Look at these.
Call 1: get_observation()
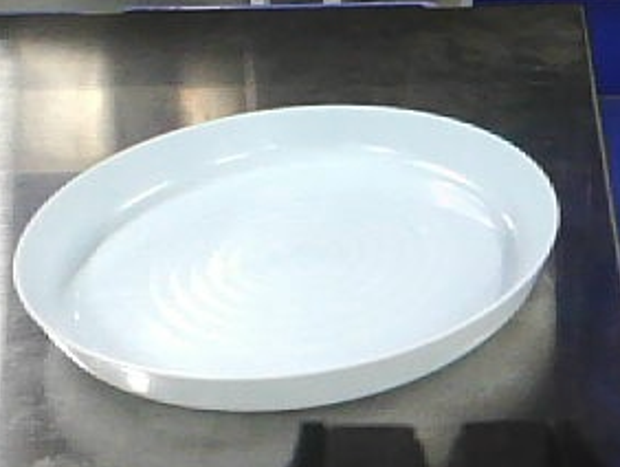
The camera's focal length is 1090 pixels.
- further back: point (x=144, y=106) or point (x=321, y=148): point (x=144, y=106)
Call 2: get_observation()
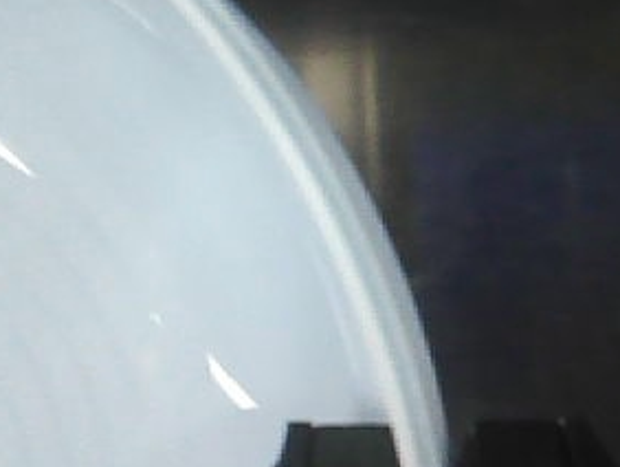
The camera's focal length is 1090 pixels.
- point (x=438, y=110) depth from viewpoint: 39.6 cm
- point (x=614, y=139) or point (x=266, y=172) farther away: point (x=614, y=139)
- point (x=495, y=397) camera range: 31.5 cm
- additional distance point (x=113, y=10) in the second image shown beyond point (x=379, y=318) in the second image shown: 4.2 cm
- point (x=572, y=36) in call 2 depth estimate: 40.3 cm
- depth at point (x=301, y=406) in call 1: 31.5 cm
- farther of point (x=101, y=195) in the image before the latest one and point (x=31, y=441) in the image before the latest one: point (x=101, y=195) in the image before the latest one
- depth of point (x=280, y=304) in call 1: 36.7 cm
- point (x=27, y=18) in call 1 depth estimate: 65.5 cm
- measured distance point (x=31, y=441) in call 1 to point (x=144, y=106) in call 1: 23.7 cm
